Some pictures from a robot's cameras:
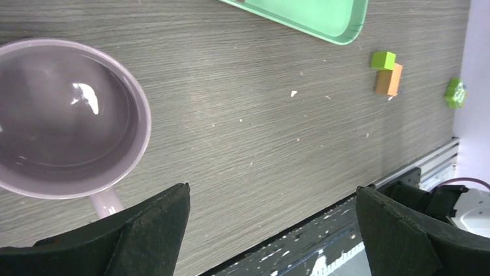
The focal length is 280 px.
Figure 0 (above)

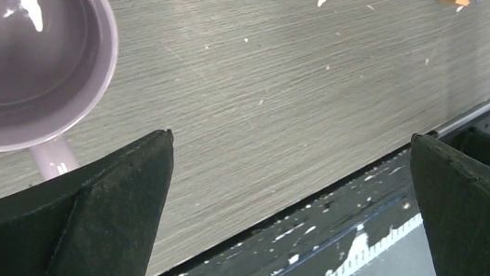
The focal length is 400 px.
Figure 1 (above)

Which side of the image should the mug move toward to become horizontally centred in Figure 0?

right

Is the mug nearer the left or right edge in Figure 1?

left

